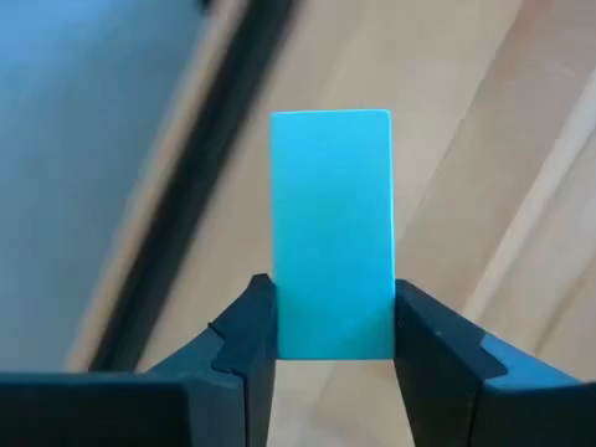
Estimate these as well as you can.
The spot at (586, 298) sits 21 cm from the camera.
The spot at (402, 210) is at a depth of 21 cm.
The spot at (239, 324) lies at a distance from the spot at (479, 251) of about 17 cm.
The actual distance between the spot at (402, 210) and the spot at (586, 298) is close to 11 cm.
The depth of the spot at (479, 251) is 21 cm.
The spot at (134, 359) has a depth from the camera of 22 cm.
The estimated depth of the spot at (239, 190) from the camera is 21 cm.
